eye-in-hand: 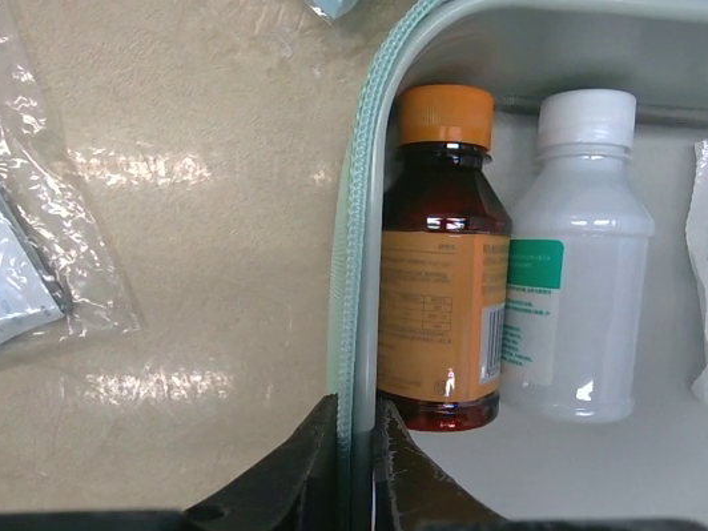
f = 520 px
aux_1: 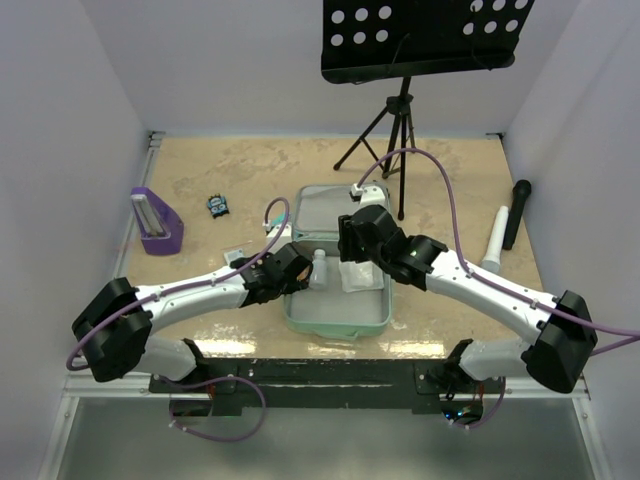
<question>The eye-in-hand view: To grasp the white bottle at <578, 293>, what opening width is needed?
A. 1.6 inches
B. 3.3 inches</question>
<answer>A. 1.6 inches</answer>
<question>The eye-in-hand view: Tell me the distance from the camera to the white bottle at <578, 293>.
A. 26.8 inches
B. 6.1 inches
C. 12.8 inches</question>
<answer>B. 6.1 inches</answer>
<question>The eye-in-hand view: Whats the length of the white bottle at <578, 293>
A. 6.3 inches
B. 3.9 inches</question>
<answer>B. 3.9 inches</answer>
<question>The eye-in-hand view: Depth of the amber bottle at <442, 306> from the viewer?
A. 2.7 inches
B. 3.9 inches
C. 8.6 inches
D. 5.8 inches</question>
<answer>D. 5.8 inches</answer>
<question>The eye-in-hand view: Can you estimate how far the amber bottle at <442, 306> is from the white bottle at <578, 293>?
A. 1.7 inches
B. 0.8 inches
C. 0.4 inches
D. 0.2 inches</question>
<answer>A. 1.7 inches</answer>
